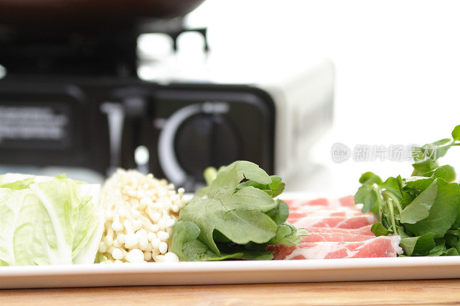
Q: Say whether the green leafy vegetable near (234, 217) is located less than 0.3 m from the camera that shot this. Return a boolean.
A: False
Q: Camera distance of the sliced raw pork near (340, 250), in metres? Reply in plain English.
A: Measured from the camera, the sliced raw pork near (340, 250) is 0.497 m away.
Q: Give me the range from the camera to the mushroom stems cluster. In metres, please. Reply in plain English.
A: The scene depth at the mushroom stems cluster is 0.527 m.
